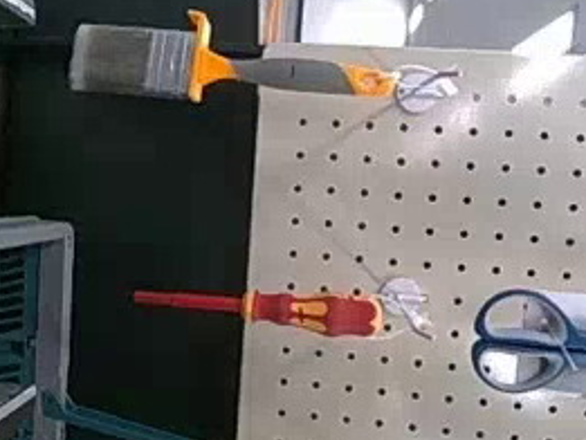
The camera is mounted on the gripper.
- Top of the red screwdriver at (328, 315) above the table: 9.6 cm
